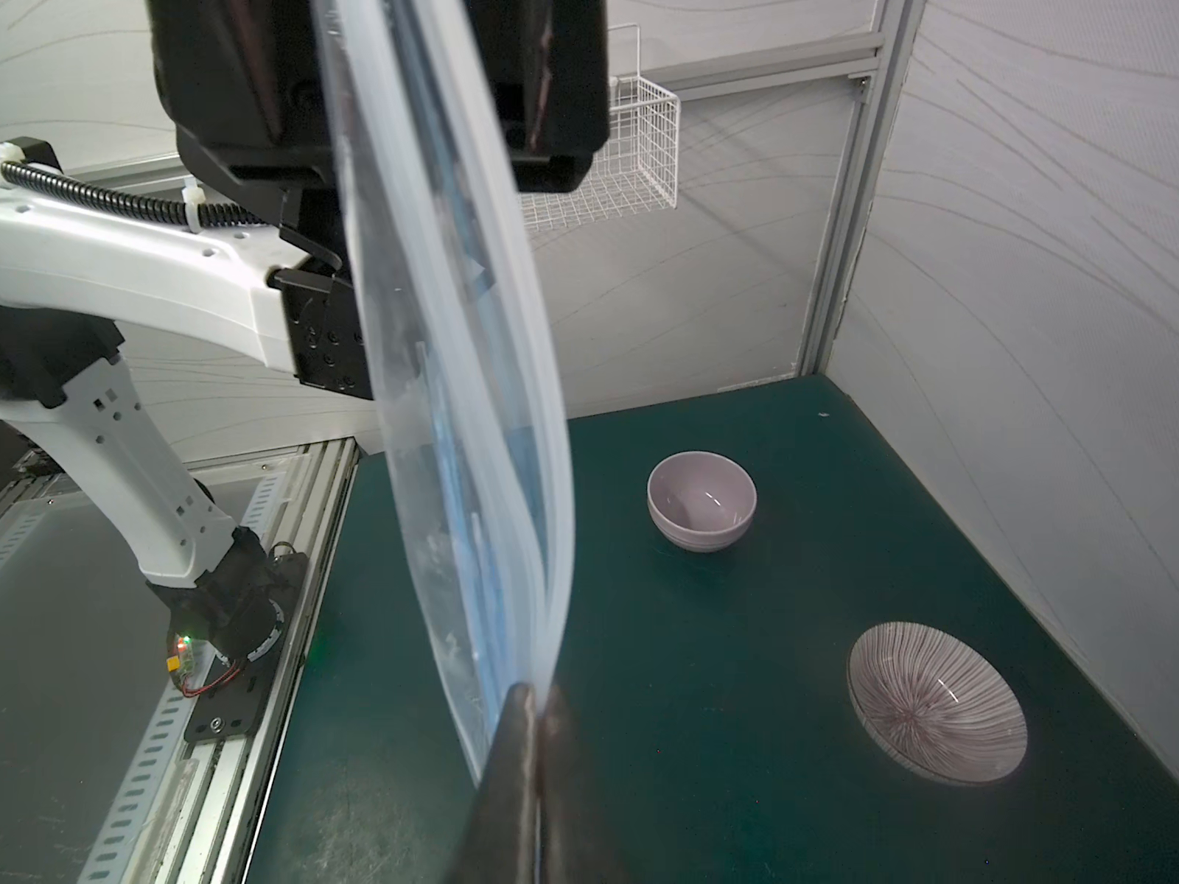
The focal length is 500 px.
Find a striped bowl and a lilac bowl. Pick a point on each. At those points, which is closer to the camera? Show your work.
Striped bowl: pixel (937, 715), depth ~ 40.7 cm
Lilac bowl: pixel (701, 500), depth ~ 60.3 cm
Compare the depths: 40.7 < 60.3
Closer: striped bowl
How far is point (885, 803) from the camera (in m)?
0.390
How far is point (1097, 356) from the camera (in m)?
0.409
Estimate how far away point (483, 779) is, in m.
0.071
